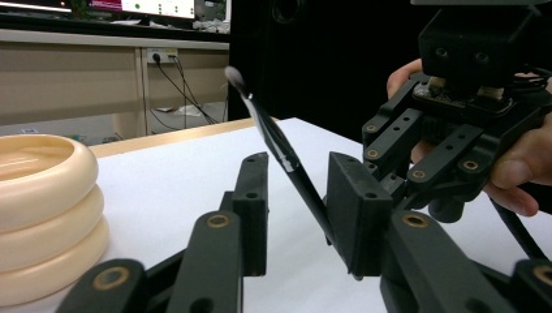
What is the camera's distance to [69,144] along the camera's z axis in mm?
229

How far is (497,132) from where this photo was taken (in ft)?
0.434

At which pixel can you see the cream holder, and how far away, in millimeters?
[39, 196], 179 millimeters

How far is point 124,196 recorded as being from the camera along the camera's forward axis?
331 millimetres

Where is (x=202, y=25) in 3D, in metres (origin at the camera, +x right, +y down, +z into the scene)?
(-0.496, -0.897, 1.931)

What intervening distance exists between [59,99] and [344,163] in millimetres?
1647

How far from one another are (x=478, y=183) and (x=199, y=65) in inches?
72.18

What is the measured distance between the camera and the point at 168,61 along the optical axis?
160.7cm

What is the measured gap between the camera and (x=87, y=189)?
0.689ft

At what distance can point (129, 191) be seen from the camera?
1.120 feet

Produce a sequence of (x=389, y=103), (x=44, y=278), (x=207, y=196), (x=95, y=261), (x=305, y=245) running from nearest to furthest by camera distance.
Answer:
(x=389, y=103)
(x=44, y=278)
(x=95, y=261)
(x=305, y=245)
(x=207, y=196)

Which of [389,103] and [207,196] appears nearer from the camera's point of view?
[389,103]

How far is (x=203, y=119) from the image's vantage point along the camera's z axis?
196.3 centimetres

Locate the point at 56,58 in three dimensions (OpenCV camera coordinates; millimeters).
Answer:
(-982, -441, 1259)

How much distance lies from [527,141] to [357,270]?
118mm

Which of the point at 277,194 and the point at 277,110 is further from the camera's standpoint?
the point at 277,110

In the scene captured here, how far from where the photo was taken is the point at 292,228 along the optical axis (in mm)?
315

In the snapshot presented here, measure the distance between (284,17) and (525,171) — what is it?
138.0 centimetres
